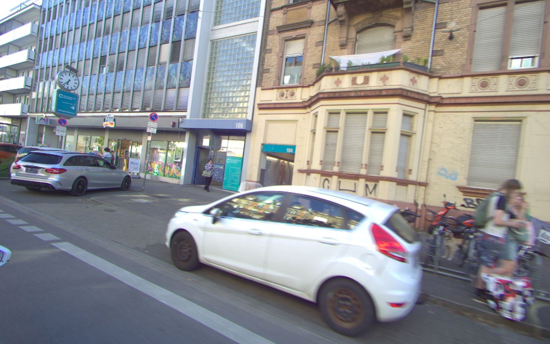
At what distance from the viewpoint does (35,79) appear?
29.6 metres

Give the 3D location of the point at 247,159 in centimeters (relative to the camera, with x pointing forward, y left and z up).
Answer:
(1482, 151, 102)

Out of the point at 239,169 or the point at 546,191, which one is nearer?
the point at 546,191

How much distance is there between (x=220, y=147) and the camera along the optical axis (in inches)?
651

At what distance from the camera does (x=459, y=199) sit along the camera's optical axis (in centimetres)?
983

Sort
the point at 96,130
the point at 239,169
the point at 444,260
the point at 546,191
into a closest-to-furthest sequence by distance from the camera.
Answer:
1. the point at 444,260
2. the point at 546,191
3. the point at 239,169
4. the point at 96,130

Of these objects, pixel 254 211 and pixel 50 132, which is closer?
pixel 254 211

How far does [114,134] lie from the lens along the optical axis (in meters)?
22.4

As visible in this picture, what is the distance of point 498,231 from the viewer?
404 centimetres

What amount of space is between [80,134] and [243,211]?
1071 inches

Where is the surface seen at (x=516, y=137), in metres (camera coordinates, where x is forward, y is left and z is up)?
(9.30, -7.89, 1.32)

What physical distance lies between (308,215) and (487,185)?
8.54 m

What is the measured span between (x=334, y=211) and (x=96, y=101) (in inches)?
1011

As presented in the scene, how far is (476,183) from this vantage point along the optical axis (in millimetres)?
9773

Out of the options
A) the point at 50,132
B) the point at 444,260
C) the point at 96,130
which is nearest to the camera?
the point at 444,260

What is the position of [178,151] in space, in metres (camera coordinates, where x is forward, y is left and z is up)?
(18.54, 6.42, 1.77)

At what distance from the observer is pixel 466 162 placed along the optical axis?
9766mm

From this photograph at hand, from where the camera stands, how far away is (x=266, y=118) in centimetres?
1417

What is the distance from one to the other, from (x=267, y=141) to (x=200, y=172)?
611 cm

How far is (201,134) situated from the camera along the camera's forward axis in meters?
17.4

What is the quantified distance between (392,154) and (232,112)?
514 inches

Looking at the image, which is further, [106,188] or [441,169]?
[106,188]

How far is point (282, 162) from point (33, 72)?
101 feet
